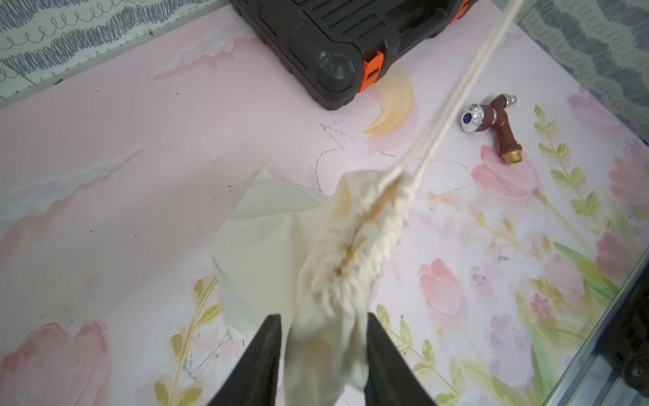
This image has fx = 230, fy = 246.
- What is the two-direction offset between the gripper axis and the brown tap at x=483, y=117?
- right by 0.24 metres, up by 0.04 metres
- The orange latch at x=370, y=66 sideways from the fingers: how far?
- right by 0.07 metres
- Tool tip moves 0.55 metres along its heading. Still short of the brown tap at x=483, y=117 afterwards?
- nope
